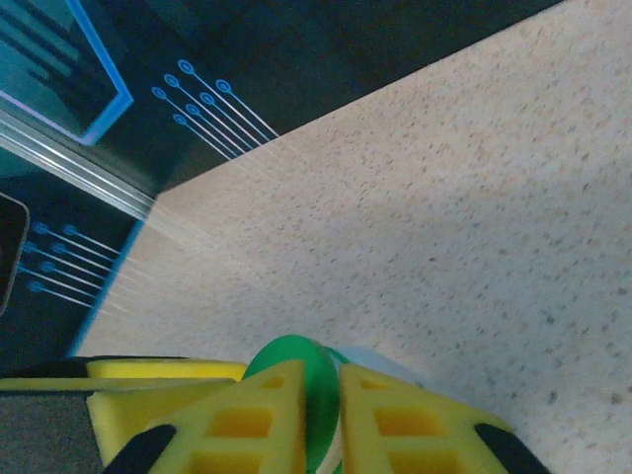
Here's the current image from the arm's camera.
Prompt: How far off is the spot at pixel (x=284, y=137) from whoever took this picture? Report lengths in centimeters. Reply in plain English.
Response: Along the camera's viewing axis, the spot at pixel (x=284, y=137) is 45.5 centimetres out.

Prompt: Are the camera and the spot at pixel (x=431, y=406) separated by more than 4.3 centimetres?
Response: Yep

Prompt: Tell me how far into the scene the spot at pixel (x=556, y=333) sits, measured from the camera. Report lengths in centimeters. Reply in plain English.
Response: The distance from the camera to the spot at pixel (x=556, y=333) is 16.2 centimetres.

